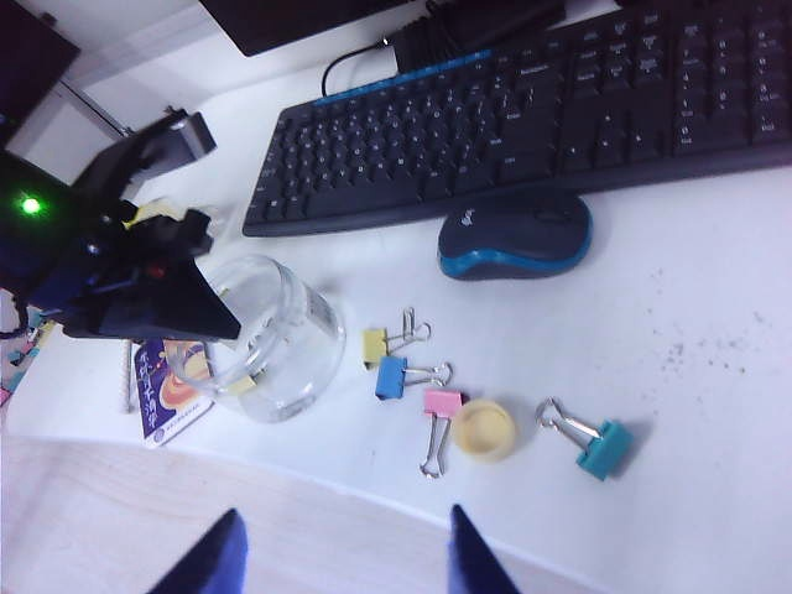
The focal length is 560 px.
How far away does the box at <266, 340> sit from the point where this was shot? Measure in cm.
35.0 cm
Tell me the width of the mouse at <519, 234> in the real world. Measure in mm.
50 mm
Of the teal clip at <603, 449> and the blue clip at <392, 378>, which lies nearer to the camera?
The teal clip
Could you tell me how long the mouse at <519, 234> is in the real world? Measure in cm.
9.3 cm
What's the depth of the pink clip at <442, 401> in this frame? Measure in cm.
32.1 cm
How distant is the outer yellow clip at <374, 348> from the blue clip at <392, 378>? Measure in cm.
2.9 cm
